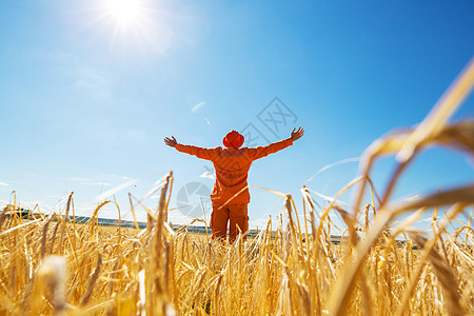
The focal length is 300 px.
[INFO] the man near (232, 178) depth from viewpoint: 149.6 inches
